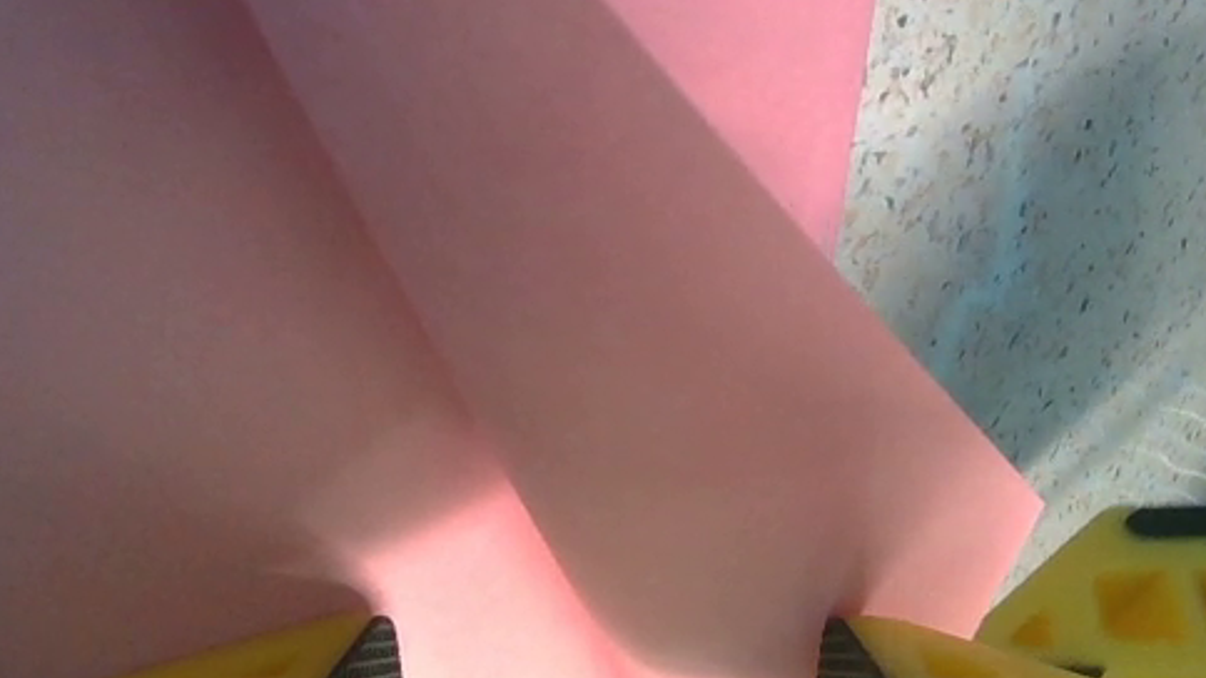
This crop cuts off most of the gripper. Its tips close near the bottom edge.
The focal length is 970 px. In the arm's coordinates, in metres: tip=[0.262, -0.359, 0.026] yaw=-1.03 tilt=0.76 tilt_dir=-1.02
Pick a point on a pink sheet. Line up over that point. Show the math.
Pink sheet: at (145, 412)
Where the gripper would land: (517, 589)
Gap right in the image ≈ -0.031 m
Gap up in the image ≈ 0.035 m
Image right, in the arm's axes = (cos(yaw), sin(yaw)) = (cos(-1.03), sin(-1.03)) = (0.515, -0.857)
Image up, in the arm's axes = (-sin(yaw), cos(yaw)) = (0.857, 0.515)
Move = gap right · image right + gap up · image up = -0.031 · (0.515, -0.857) + 0.035 · (0.857, 0.515) = (0.014, 0.045) m
Target = tip + move = (0.262, -0.359) + (0.014, 0.045) = (0.276, -0.314) m
Length of the move = √(0.014² + 0.045²) = 0.047 m
Lined up before moving (within 0.02 m)? 0.047 ≥ 0.02, so no
